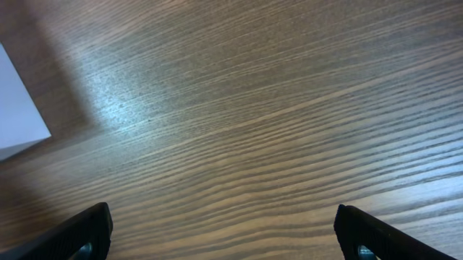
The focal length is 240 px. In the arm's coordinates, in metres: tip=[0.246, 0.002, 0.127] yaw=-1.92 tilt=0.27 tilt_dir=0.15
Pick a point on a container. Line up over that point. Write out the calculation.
Container: pixel (17, 115)
Spot straight below the gripper: (249, 137)
Offset right in the image ~ -0.238 m
Offset up in the image ~ 0.021 m
Image right, in the arm's axes = (cos(yaw), sin(yaw)) = (cos(-1.92), sin(-1.92)) = (-0.342, -0.940)
Image up, in the arm's axes = (-sin(yaw), cos(yaw)) = (0.940, -0.342)
Move = offset right * image right + offset up * image up = -0.238 * (-0.342, -0.940) + 0.021 * (0.940, -0.342) = (0.101, 0.217) m
Goal = tip + move = (0.246, 0.002) + (0.101, 0.217) = (0.347, 0.219) m
Length of the move = sqrt(0.101**2 + 0.217**2) = 0.239 m
Lined up to begin with (within 0.02 m)? 0.239 >= 0.02, so no
